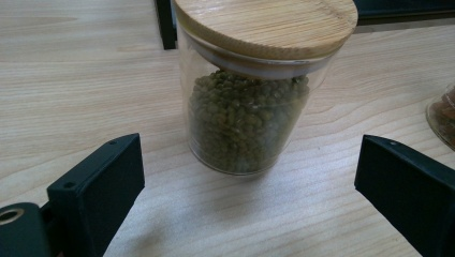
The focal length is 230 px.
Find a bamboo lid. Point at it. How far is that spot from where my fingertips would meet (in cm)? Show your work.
Where the fingertips would meet: pixel (247, 144), depth ≈ 11.4 cm
Bamboo lid: pixel (275, 29), depth ≈ 7.1 cm
Forward = object depth - fingertip depth = 7.1 - 11.4 = -4.3 cm
Right of the fingertips ≈ 0.5 cm
Down from the fingertips ≈ -3.8 cm
Total distance = √(forward² + right² + down²) = √((-4.3)² + 0.5² + (-3.8)²) = 5.8 cm
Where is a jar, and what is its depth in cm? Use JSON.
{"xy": [260, 46], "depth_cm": 6.7}
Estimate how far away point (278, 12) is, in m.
0.077
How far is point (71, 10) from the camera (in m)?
0.221
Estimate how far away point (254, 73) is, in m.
0.075
